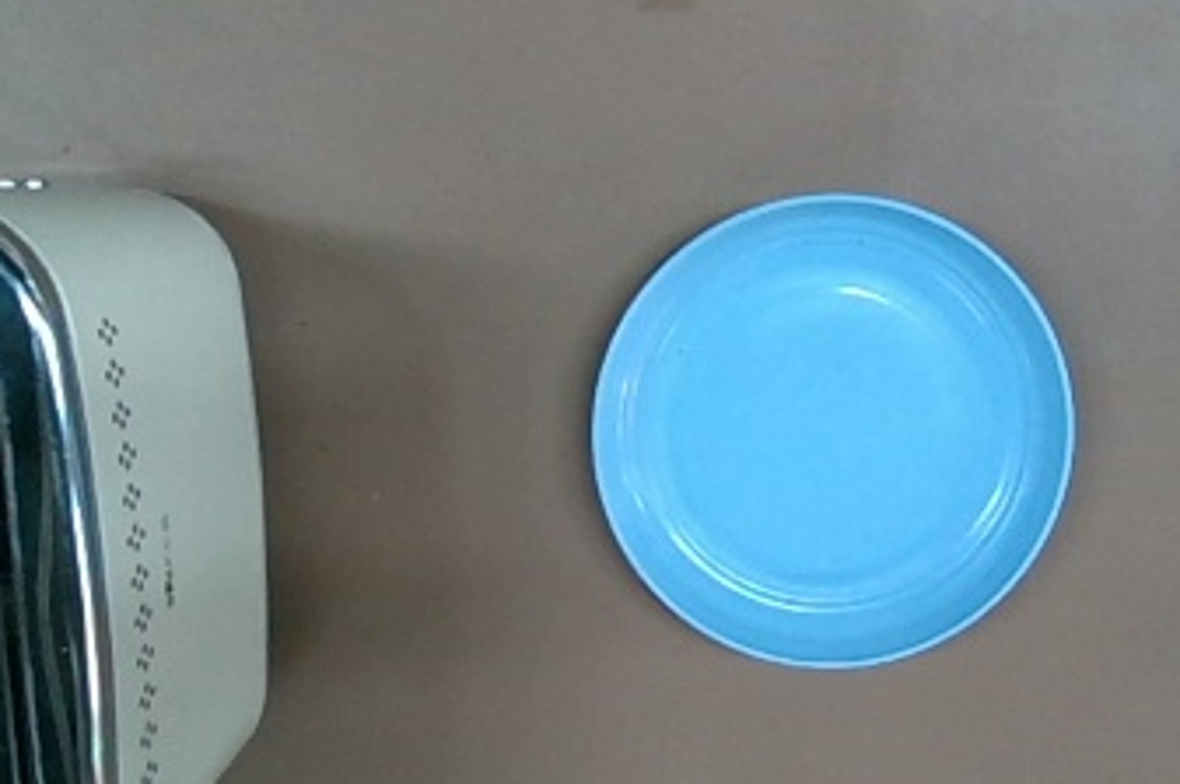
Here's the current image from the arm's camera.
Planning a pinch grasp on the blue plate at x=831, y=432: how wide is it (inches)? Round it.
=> Around 8 in.
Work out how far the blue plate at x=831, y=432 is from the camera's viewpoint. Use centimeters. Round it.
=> Around 57 cm.
